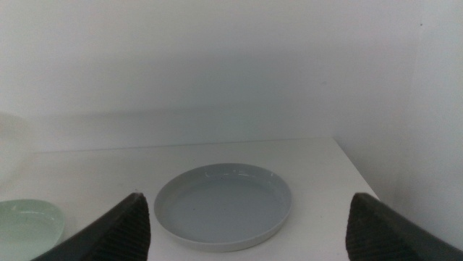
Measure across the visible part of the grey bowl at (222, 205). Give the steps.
True size: about 18.0 cm
Edges: (154, 207), (290, 207)
Size in the image = 290 - 154 = 136 px
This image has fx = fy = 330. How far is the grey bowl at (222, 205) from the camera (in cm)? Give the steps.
Depth = focal length * true size / size in the image = 330 * 18.0 / 136 = 43.7 cm
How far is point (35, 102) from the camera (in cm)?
63.2
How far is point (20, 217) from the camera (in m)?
0.454
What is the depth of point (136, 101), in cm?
63.5
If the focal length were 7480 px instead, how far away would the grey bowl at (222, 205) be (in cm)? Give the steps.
Depth = focal length * true size / size in the image = 7480 * 18.0 / 136 = 990.0 cm
